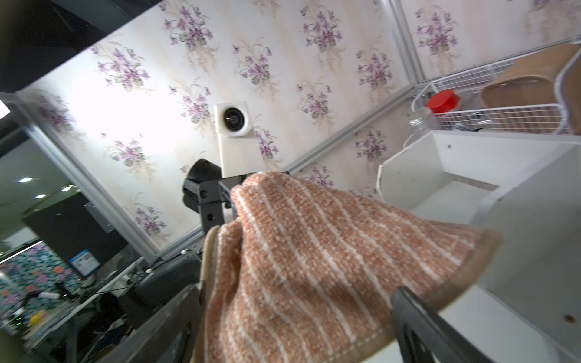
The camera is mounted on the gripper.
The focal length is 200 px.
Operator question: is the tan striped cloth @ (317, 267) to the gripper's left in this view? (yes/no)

no

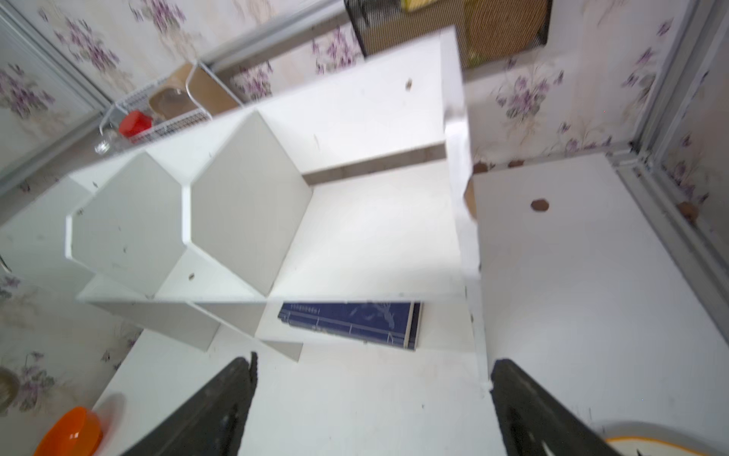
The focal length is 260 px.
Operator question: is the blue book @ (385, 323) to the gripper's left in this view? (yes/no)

no

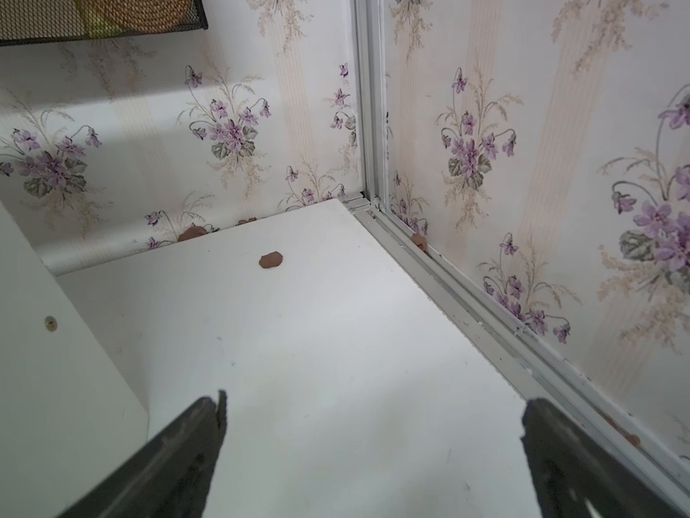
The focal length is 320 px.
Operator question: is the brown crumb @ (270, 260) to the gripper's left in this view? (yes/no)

yes

